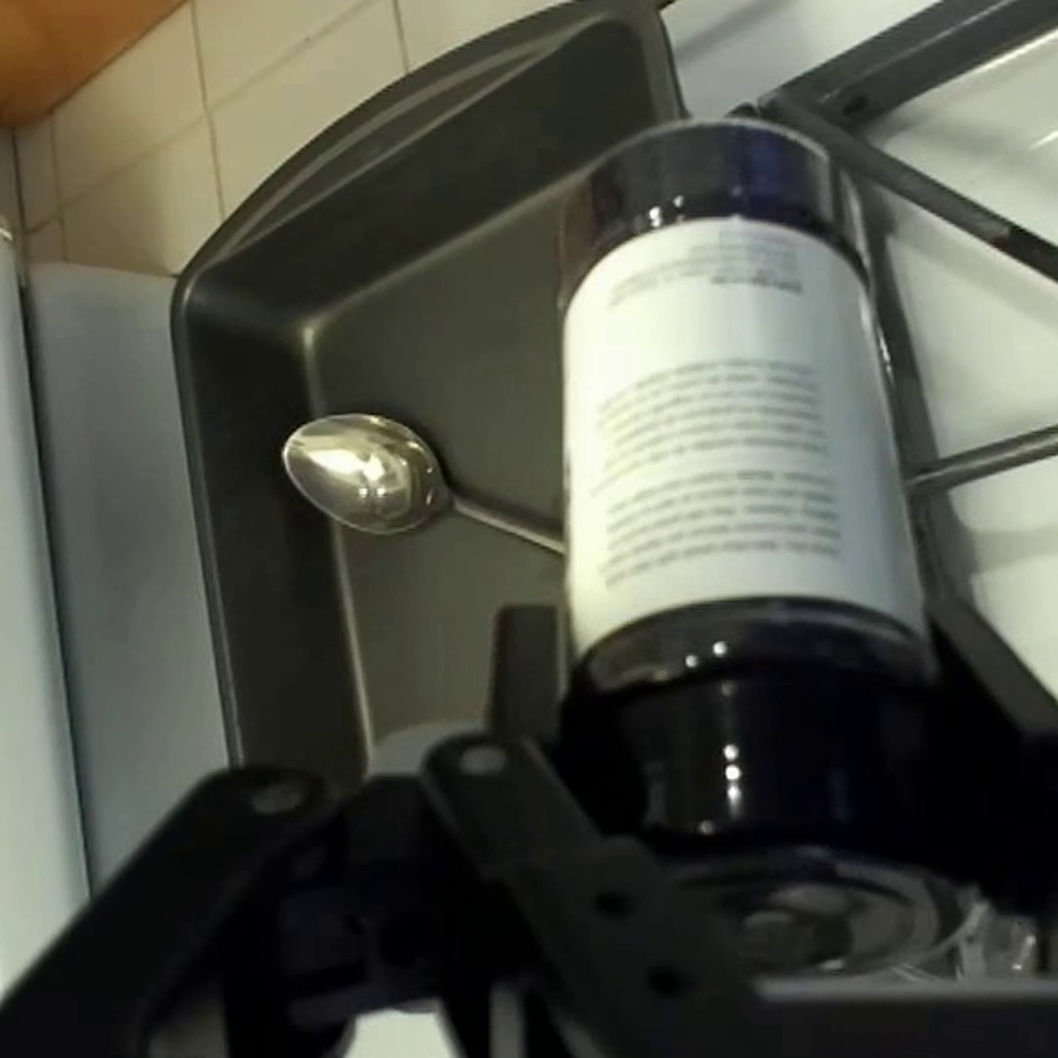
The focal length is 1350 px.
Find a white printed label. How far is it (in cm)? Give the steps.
Location: (730, 439)
Endpoints: (564, 440), (886, 419)
Size in the image = √((886 - 564)² + (440 - 419)²) = 323 px
True size ≈ 3.9 cm
Depth = focal length · true size / size in the image = 1350 · 3.9 / 323 = 16.3 cm
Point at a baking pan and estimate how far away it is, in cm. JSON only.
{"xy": [370, 287], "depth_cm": 48.5}
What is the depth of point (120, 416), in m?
0.534
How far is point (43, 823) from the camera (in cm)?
44.5
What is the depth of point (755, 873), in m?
0.128
